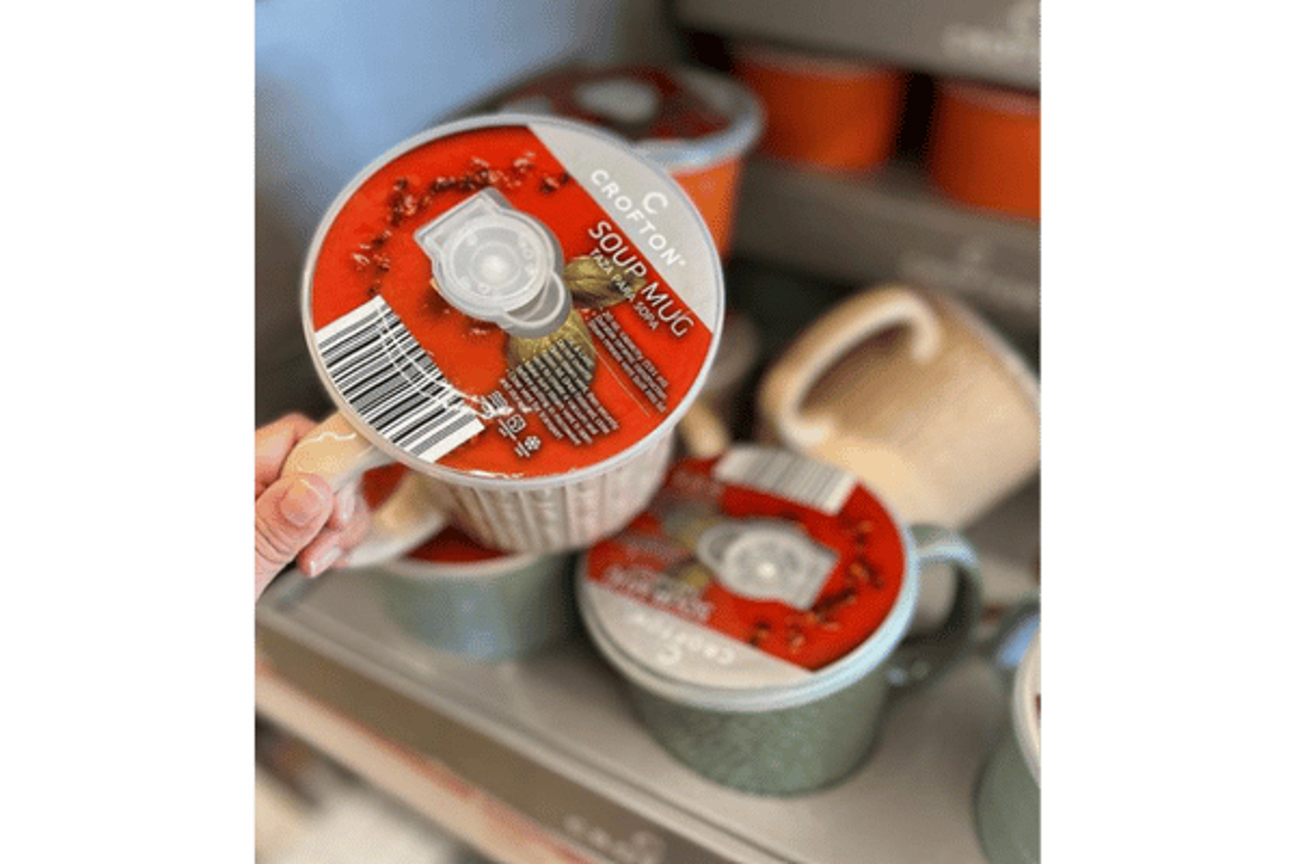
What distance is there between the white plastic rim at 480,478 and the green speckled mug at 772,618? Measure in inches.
approx 5.5 inches
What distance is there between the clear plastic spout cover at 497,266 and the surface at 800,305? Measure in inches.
approx 12.9 inches
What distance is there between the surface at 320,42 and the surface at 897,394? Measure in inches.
approx 11.4 inches
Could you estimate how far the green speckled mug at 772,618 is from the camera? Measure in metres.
The green speckled mug at 772,618 sits about 0.534 metres away.
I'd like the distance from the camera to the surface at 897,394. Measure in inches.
It's about 25.2 inches away.
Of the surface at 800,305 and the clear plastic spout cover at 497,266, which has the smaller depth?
The clear plastic spout cover at 497,266 sits closer.
